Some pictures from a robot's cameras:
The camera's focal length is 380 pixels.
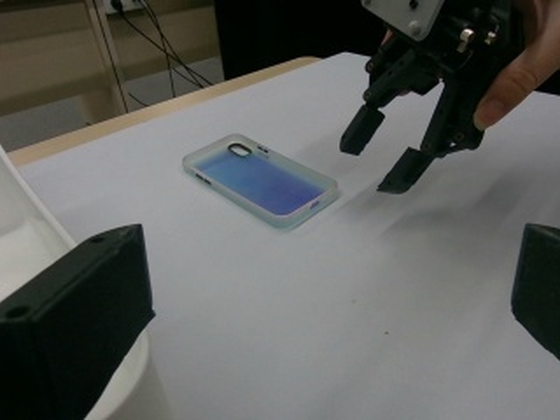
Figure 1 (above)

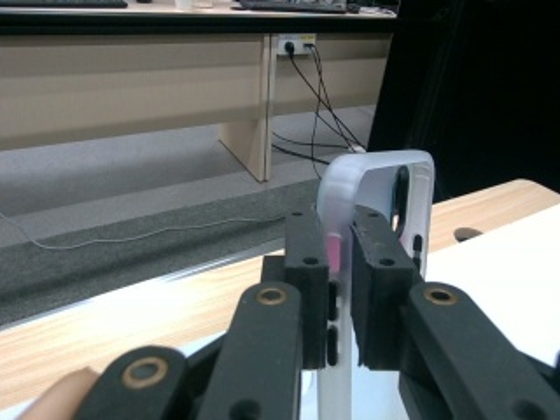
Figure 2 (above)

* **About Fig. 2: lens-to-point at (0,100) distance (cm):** 124.1
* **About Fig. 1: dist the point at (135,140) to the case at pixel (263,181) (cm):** 17.6
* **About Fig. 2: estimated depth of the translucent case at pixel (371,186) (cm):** 13.9
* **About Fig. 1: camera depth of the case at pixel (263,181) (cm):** 35.7
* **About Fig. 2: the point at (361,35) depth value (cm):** 161.5
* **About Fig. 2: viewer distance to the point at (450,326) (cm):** 6.2
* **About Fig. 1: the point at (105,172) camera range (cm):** 38.3
